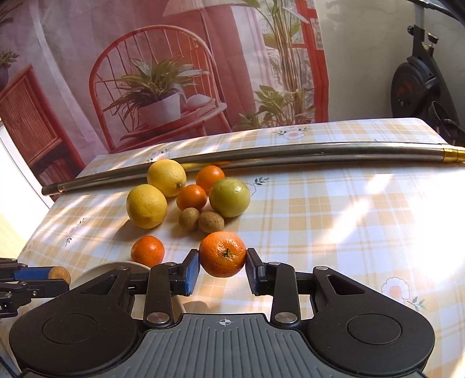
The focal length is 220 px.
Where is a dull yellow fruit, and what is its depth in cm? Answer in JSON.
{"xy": [189, 215], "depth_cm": 25.0}
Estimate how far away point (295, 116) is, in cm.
82.2
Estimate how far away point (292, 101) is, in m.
0.78
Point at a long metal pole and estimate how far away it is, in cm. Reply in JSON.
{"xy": [339, 151], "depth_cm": 26.2}
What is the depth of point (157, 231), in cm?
27.8
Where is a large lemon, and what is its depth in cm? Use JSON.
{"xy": [146, 203], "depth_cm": 25.4}
